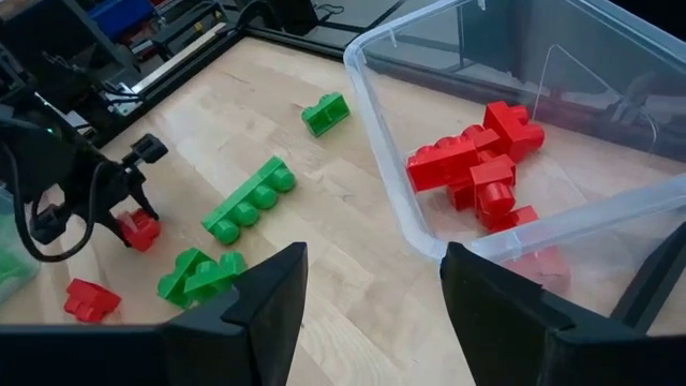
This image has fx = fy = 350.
tool tip to the green brick at (215,275), in tool frame
[cm] Tell me briefly.

Estimate: 14.7 centimetres to the left, 15.3 centimetres down and 21.7 centimetres forward.

do i go right to grab the green block at (323,116)?

no

What's the along-axis gap between the gripper tips and the green block at (323,116)? [cm] Tell me briefly.

40.5 centimetres from the fingertips.

